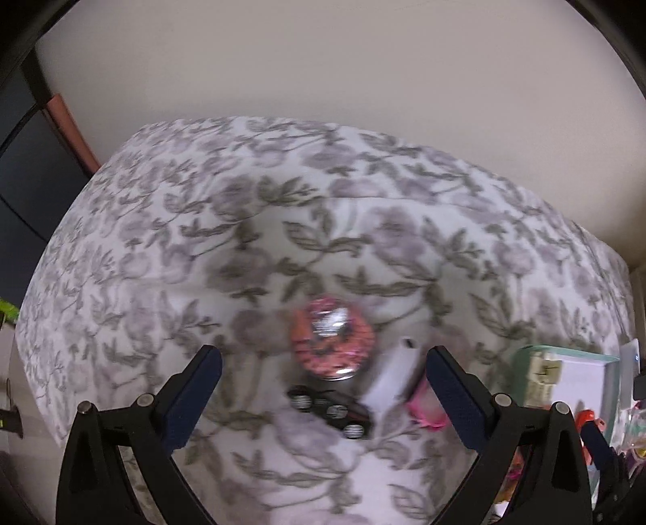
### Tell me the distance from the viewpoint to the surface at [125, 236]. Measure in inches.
approximately 11.2 in

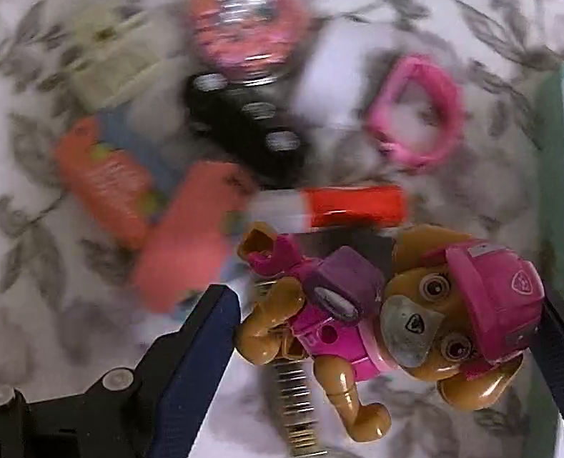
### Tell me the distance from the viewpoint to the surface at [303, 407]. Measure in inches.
approximately 7.0 in

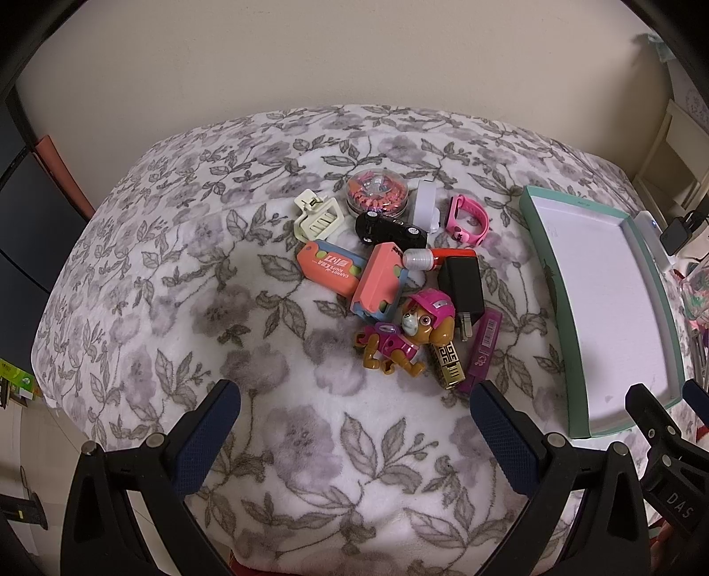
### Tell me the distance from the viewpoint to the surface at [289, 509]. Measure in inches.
approximately 6.6 in

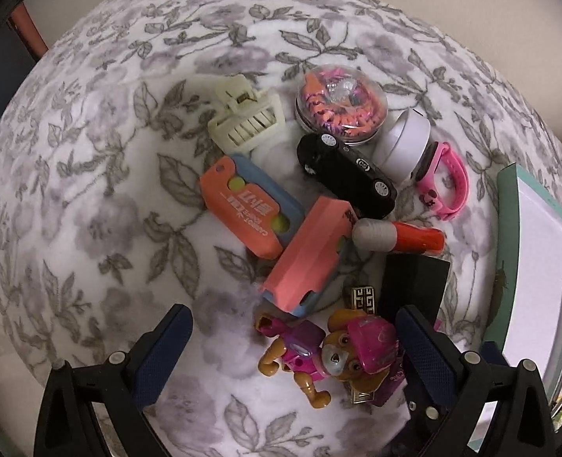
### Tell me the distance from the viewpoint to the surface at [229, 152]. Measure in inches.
approximately 6.2 in

